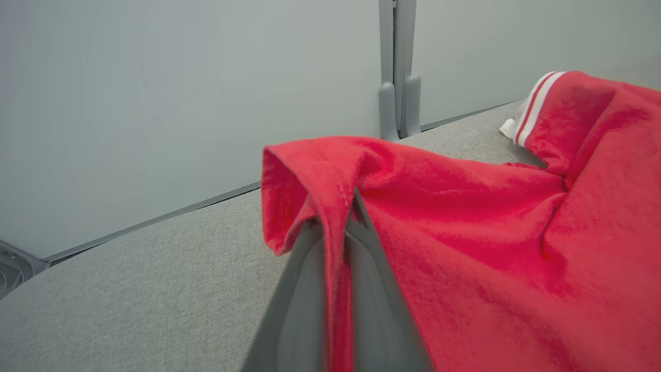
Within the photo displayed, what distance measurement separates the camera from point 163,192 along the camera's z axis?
0.609 m

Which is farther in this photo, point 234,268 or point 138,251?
point 138,251

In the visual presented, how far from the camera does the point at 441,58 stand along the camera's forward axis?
0.576m

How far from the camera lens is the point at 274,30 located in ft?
1.462

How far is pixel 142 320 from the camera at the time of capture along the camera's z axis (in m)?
0.172

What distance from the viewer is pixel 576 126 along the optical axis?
0.611ft

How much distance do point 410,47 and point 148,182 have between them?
668 mm

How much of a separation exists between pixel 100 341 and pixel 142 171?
1.594 feet

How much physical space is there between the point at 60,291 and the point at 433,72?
713 millimetres

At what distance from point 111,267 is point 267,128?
0.412 metres

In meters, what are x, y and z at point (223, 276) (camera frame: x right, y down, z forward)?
(-0.081, 0.075, 0.187)

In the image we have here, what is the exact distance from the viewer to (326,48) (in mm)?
492

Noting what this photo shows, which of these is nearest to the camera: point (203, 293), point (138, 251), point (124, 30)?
point (203, 293)

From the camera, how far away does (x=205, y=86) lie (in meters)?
0.476

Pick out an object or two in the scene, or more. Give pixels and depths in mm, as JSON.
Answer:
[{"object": "pale partition wall", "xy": [154, 103], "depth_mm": 469}, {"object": "grey post", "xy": [396, 78], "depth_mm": 584}]

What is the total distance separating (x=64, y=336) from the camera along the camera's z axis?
0.172 m

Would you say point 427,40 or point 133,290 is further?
point 427,40

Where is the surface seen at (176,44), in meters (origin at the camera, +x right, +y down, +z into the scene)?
(-0.262, -0.226, 0.417)
